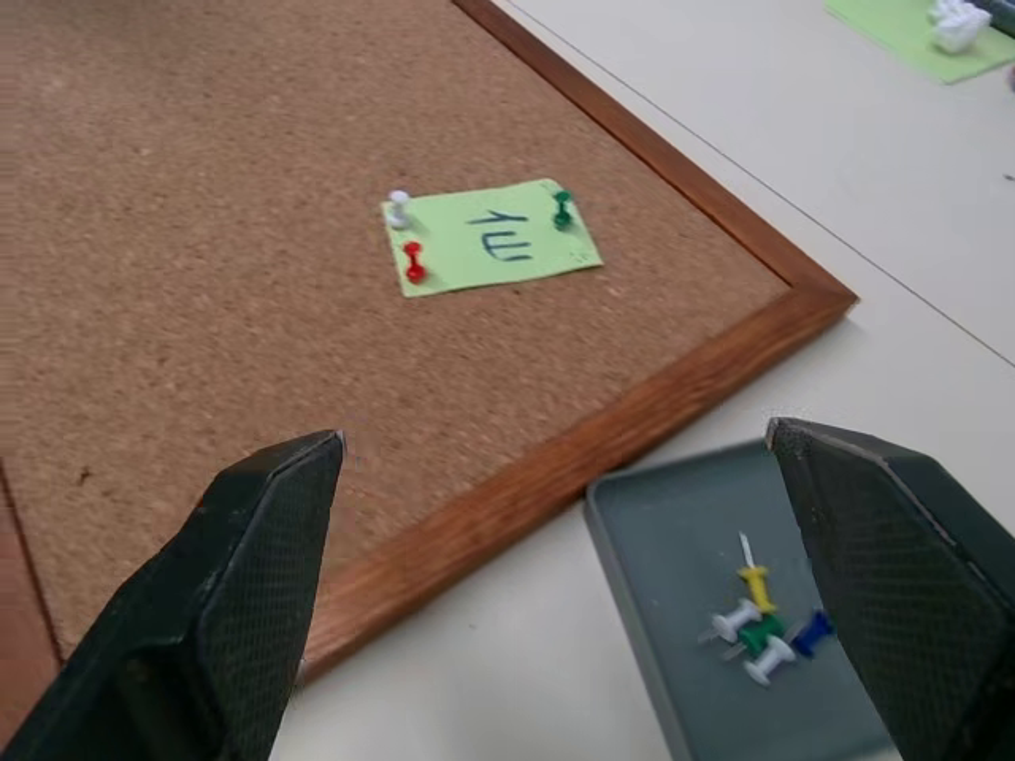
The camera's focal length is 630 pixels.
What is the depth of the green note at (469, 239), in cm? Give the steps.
Real size ≈ 7.8 cm
Edges: (392, 251), (583, 222)
Apparent size = √((583 - 392)² + (251 - 222)²) = 193 px
Distance from the camera = focal length × real size / apparent size = 630 × 7.8 / 193 = 25.5 cm
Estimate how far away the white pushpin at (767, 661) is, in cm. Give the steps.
Real size ≈ 1.4 cm
Edges: (752, 677), (786, 644)
Apparent size = √((786 - 752)² + (677 - 644)²) = 47 px
Distance from the camera = focal length × real size / apparent size = 630 × 1.4 / 47 = 18.8 cm
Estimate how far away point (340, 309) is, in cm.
21.8
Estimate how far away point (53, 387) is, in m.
0.19
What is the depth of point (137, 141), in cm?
25.4
